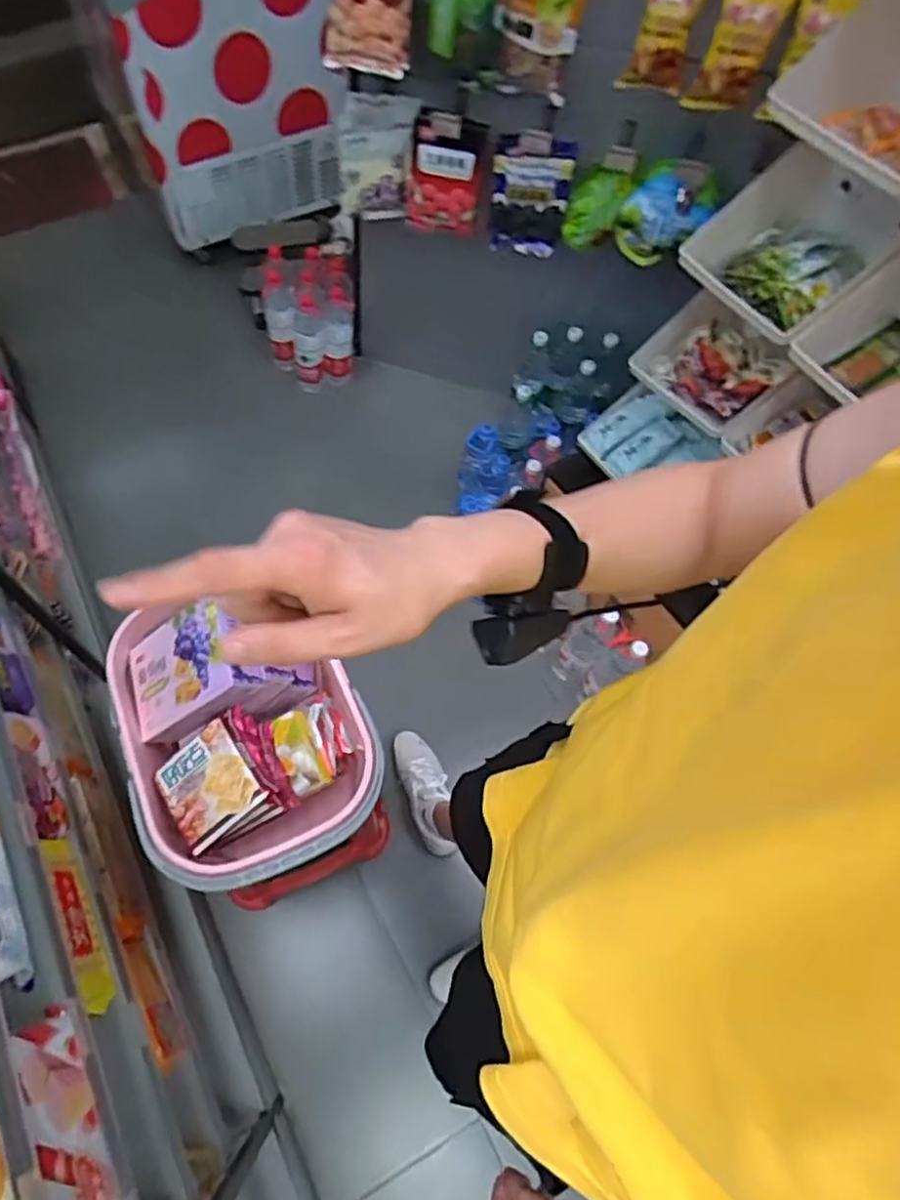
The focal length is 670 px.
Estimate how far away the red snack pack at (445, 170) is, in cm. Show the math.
Edges: (453, 112), (437, 231)
True size ≈ 26.3 cm
Size in pixels = sqrt((453 - 437)^2 + (231 - 112)^2) = 120 px
Distance from the camera = focal length * true size / size in pixels = 670 * 26.3 / 120 = 146.8 cm
